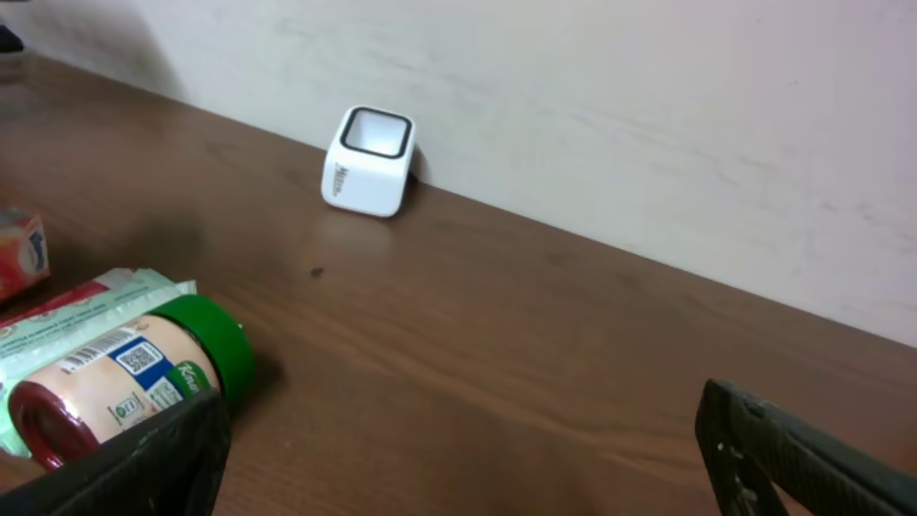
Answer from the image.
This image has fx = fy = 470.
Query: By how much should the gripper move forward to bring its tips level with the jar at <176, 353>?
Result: 10.9 cm.
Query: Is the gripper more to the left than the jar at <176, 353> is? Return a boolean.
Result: False
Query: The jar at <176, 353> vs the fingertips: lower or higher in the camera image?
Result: Higher.
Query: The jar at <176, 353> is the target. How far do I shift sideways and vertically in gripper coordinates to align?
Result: Left: 13.3 cm, down: 6.3 cm.
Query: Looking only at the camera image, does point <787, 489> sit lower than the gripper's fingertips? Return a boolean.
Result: True.
